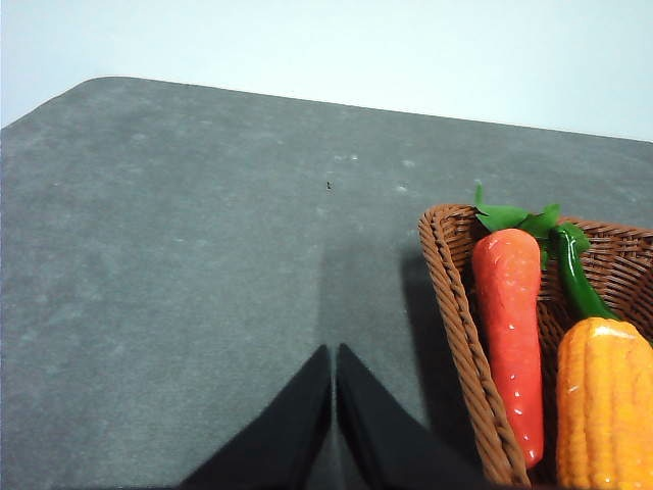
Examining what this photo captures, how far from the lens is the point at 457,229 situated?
0.323m

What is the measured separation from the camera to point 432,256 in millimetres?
275

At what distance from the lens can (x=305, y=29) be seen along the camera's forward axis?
0.654m

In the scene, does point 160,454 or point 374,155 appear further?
point 374,155

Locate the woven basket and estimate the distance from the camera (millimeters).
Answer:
(453, 297), 240 millimeters

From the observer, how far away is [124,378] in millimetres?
251

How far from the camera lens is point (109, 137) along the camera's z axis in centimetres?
50.7

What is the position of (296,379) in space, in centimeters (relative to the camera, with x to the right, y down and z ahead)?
(-1.0, 3.0, 10.4)

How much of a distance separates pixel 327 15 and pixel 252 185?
326 mm

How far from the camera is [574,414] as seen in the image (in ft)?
0.684

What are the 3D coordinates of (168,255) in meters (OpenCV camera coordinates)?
(-0.127, 0.009, 0.346)

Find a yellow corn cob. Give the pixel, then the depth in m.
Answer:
[603,407], 0.202 m

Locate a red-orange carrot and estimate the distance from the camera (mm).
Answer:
(510,328), 253 mm

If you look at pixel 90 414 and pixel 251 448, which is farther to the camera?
pixel 90 414

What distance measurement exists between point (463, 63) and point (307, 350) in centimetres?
55.8

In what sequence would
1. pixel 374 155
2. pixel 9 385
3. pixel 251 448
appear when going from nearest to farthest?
pixel 251 448, pixel 9 385, pixel 374 155

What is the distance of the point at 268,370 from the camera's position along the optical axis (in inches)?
10.58

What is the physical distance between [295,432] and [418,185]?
0.449 m

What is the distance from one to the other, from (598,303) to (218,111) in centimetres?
51.2

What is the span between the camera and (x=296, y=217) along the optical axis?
41.6 cm
